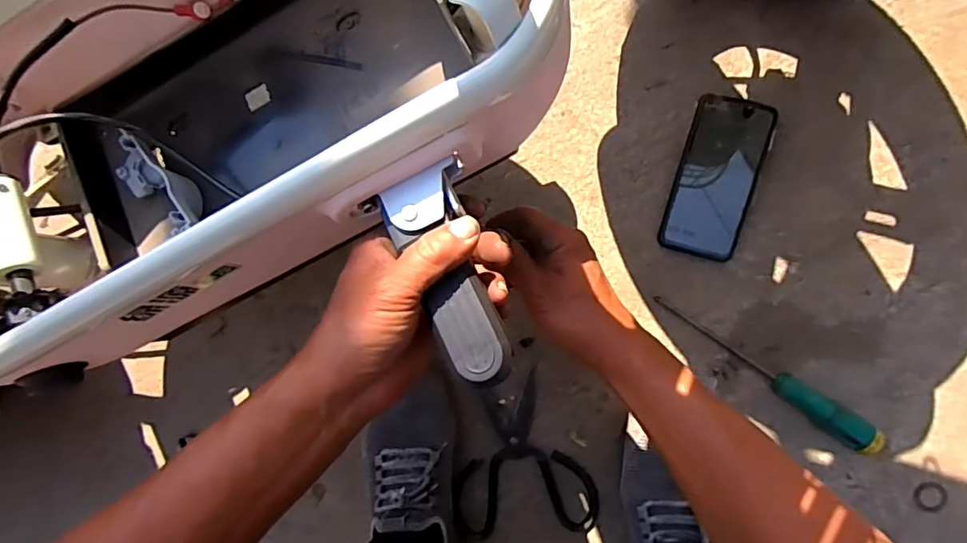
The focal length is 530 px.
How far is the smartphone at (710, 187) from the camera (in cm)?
55.8
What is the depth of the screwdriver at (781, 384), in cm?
55.3
